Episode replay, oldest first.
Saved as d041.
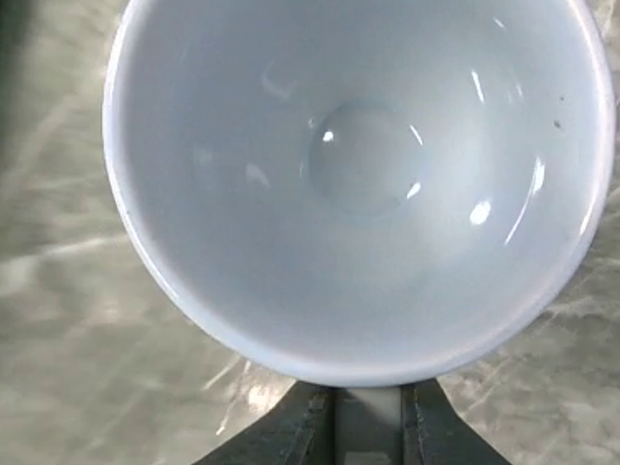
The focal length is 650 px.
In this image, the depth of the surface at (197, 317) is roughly 11.4 cm.
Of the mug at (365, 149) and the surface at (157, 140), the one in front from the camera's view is the surface at (157, 140).
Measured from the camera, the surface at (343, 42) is 14.3 cm away.
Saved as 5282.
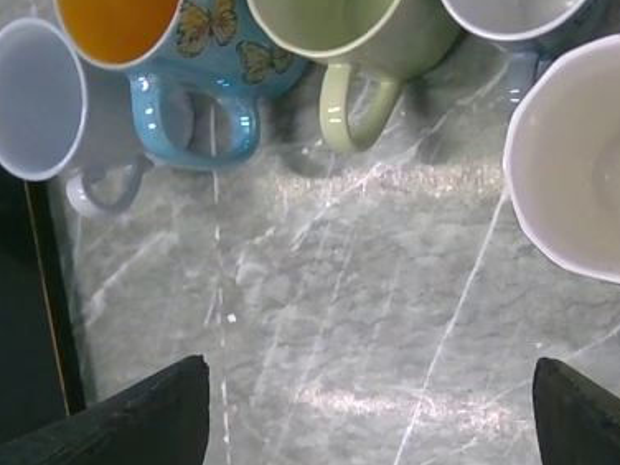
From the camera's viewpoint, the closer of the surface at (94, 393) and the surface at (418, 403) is the surface at (418, 403).
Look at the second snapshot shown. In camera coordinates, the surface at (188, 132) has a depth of 44.0 cm.
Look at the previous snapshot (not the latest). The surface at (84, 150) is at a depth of 30.2 cm.
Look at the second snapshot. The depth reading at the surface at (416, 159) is 36.5 cm.
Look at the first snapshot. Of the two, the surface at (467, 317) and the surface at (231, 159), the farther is the surface at (231, 159).
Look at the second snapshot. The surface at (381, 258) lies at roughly 37.7 cm from the camera.
